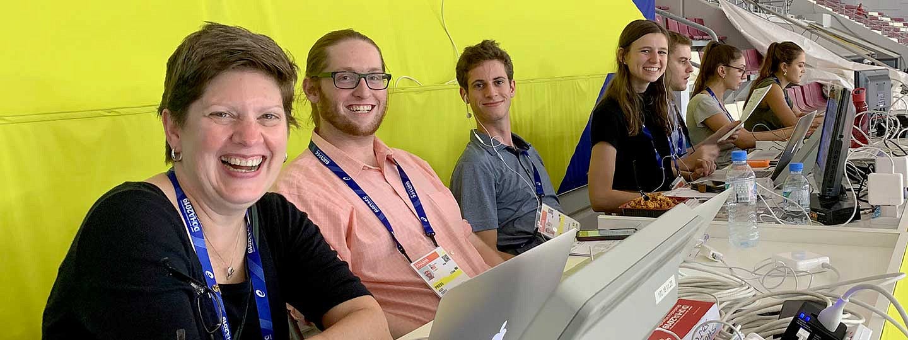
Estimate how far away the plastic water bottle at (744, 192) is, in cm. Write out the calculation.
Edge pixels: (739, 149), (745, 247)
Physical size ≈ 29.1 cm
Apparent size = √((745 - 739)² + (247 - 149)²) = 98 px
Focal length ≈ 720 px
Depth = focal length × physical size / apparent size = 720 × 29.1 / 98 = 213.8 cm
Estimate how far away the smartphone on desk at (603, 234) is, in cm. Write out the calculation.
Edge pixels: (576, 234), (636, 231)
Physical size ≈ 16.6 cm
Apparent size = √((636 - 576)² + (234 - 231)²) = 60 px
Depth = focal length × physical size / apparent size = 720 × 16.6 / 60 = 199.2 cm
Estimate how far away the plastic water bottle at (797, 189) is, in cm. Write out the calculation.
Edge pixels: (796, 162), (796, 224)
Physical size ≈ 19.2 cm
Apparent size = 224 - 162 = 62 px
Depth = focal length × physical size / apparent size = 720 × 19.2 / 62 = 223.0 cm
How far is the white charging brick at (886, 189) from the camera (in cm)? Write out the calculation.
Edge pixels: (867, 189), (905, 189)
Physical size ≈ 11.0 cm
Apparent size = 905 - 867 = 38 px
Depth = focal length × physical size / apparent size = 720 × 11.0 / 38 = 208.4 cm
